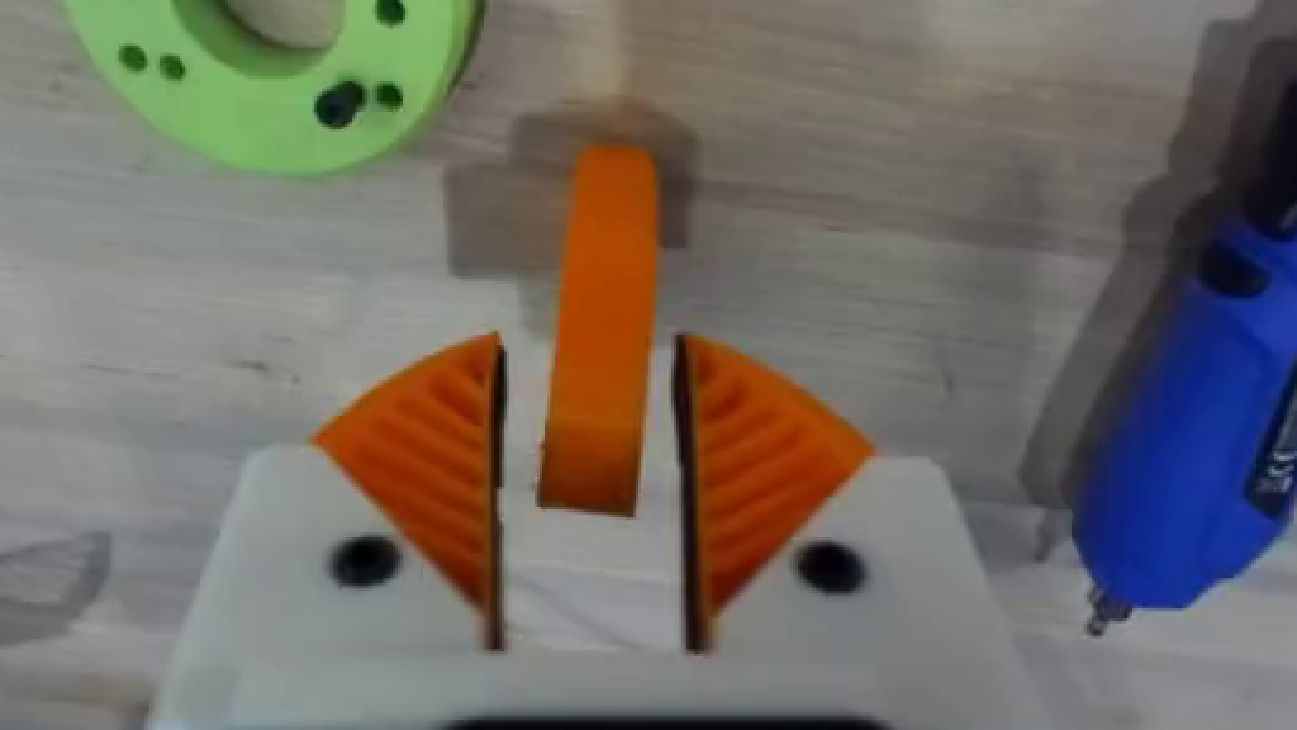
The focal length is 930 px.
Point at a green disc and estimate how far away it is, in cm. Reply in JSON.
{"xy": [274, 107], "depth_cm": 21.0}
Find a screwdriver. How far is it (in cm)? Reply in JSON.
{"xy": [1250, 391], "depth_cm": 21.3}
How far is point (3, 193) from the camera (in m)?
0.25
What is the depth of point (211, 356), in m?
0.28
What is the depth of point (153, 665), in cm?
36.1
